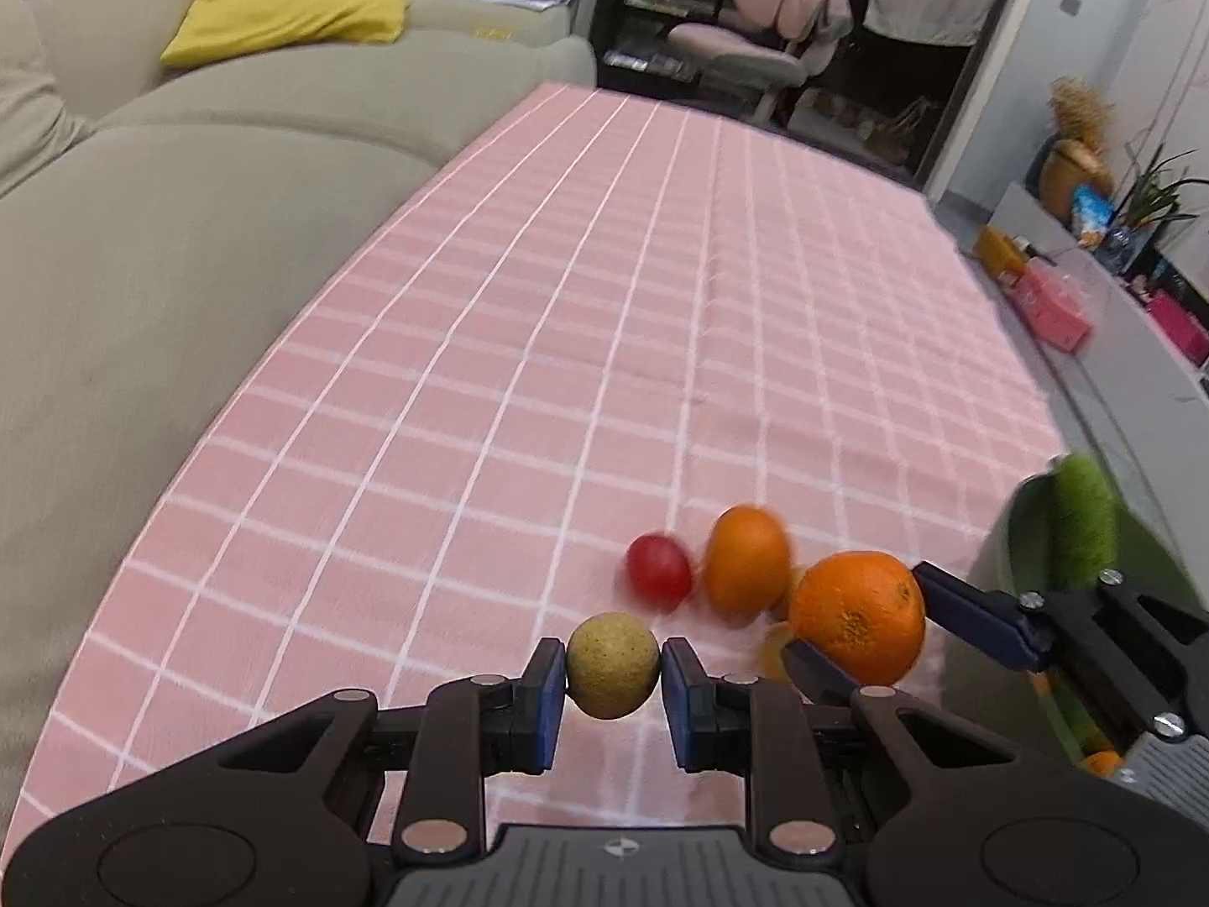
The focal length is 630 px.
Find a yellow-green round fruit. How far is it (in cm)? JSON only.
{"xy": [609, 651], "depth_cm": 13.9}
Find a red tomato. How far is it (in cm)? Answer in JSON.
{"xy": [656, 560], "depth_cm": 25.0}
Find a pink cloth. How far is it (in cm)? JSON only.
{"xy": [633, 317], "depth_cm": 39.4}
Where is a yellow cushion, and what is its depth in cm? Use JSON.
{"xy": [316, 7], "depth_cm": 73.0}
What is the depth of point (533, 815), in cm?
19.5
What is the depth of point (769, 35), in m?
1.758
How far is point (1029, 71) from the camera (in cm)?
177.7
